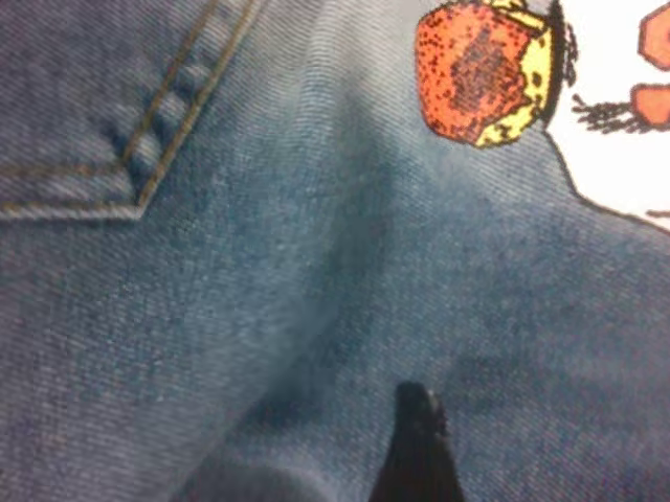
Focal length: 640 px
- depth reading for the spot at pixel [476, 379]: 16 cm
